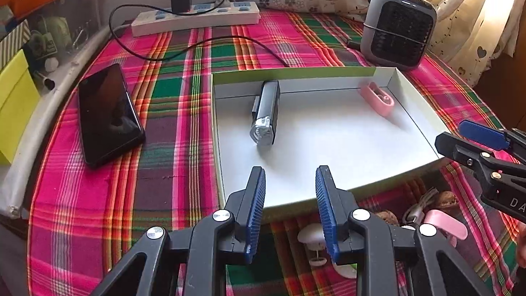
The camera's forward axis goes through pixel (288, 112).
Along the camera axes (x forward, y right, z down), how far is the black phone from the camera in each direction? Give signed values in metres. (0.187, -0.199, -0.003)
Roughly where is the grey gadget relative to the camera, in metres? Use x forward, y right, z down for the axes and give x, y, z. (0.193, -0.020, -0.001)
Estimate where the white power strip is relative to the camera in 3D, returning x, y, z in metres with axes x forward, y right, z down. (0.356, -0.168, -0.181)
